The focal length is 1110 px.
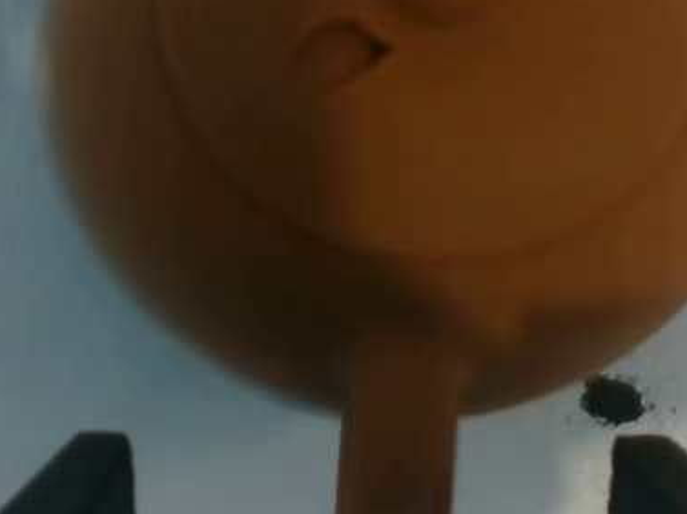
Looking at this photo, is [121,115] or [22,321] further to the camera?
[22,321]

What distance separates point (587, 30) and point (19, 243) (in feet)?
0.33

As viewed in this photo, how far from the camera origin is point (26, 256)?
0.18 metres

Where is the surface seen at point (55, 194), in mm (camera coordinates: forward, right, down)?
(176, -46, -10)

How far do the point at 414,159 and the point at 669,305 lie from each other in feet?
0.13

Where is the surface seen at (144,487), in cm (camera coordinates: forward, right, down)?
(17.6, -3.1, 3.6)

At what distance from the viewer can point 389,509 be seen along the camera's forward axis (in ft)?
0.38

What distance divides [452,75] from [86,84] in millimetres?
44

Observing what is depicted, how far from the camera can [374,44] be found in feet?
0.35

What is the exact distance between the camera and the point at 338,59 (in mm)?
109

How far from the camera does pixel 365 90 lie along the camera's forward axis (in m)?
0.11

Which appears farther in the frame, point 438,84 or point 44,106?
point 44,106

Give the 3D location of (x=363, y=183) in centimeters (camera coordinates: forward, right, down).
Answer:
(11.0, 0.2, -0.7)

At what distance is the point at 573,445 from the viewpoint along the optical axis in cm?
17.7

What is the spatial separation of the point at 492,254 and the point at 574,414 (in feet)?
0.23

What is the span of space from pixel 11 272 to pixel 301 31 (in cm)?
8.6

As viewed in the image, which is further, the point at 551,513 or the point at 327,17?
the point at 551,513

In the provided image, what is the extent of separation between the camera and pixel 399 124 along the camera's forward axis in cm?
10.9

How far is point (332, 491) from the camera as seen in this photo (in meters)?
0.18

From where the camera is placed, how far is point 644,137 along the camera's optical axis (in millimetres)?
114

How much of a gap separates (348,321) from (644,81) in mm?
39
